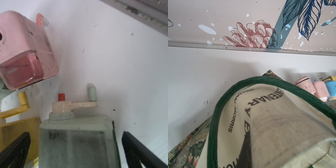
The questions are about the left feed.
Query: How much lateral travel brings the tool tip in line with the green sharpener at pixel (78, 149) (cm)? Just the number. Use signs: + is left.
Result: -0.1
